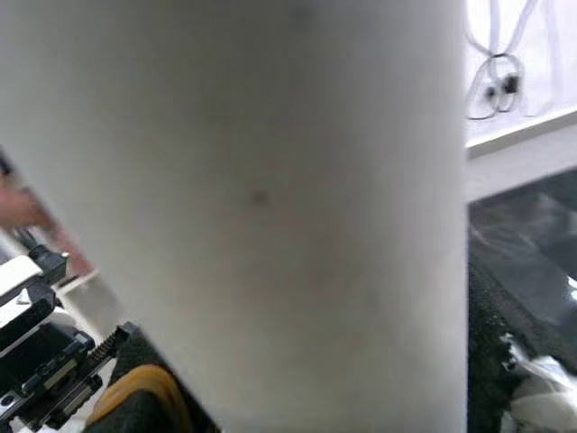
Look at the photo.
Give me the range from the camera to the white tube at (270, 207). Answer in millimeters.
47 millimeters.

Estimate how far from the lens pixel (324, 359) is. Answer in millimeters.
59 millimeters.

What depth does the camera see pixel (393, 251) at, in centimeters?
5.3 centimeters.

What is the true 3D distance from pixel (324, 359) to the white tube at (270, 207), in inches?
1.1 inches.

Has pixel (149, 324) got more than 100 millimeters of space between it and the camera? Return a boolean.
False

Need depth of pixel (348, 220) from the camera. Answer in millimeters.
49 millimeters.

